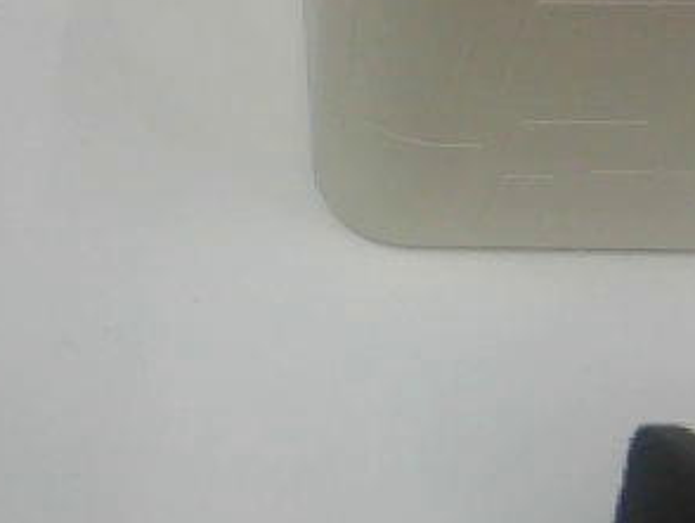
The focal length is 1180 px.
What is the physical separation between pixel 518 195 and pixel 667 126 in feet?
0.169

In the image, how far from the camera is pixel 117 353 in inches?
14.61

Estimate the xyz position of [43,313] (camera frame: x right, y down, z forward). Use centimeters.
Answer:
(-9.8, 1.7, 37.4)

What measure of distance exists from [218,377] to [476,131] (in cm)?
11.1

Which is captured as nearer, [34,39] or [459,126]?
[459,126]

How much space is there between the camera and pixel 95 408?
0.361 meters

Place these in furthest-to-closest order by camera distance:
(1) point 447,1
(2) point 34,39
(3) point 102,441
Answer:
(2) point 34,39 > (3) point 102,441 > (1) point 447,1

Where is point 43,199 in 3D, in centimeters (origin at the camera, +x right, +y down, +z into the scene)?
(-10.4, -2.1, 39.6)

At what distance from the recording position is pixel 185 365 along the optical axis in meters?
0.372

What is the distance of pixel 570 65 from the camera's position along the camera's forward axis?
1.034ft

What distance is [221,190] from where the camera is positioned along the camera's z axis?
0.407 meters

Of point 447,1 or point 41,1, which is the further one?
point 41,1

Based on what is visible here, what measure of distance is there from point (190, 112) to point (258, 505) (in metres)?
0.147

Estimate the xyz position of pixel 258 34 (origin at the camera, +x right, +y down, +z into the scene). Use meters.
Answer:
(-0.034, -0.086, 0.446)

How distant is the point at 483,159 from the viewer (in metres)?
0.355

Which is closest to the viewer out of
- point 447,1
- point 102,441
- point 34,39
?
point 447,1

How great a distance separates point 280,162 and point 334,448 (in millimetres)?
107

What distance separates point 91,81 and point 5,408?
0.130 metres

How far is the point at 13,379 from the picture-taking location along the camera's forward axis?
36.1cm

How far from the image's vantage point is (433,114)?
0.336 metres

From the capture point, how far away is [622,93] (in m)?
0.329

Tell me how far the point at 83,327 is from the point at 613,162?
171mm
